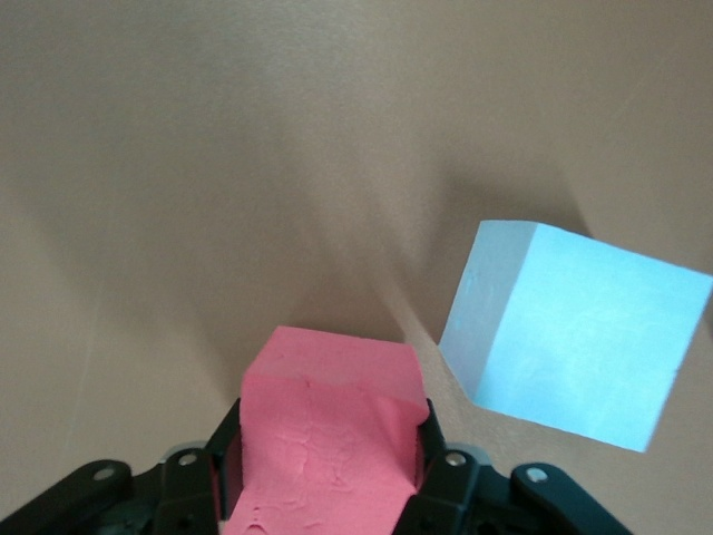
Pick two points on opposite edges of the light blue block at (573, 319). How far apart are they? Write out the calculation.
Real size: about 6.0 cm
Opposite edges: (541, 424), (598, 242)
Size in pixels = sqrt((598 - 541)^2 + (424 - 242)^2) = 191 px
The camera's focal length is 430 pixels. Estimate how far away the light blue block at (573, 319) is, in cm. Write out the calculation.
Depth = focal length * real size / size in pixels = 430 * 6.0 / 191 = 13.5 cm
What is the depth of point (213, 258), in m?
0.19
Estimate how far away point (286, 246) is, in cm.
18.8
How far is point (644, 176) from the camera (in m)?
0.18
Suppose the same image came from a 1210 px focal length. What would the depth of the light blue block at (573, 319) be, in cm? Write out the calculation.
Depth = focal length * real size / size in pixels = 1210 * 6.0 / 191 = 38.0 cm
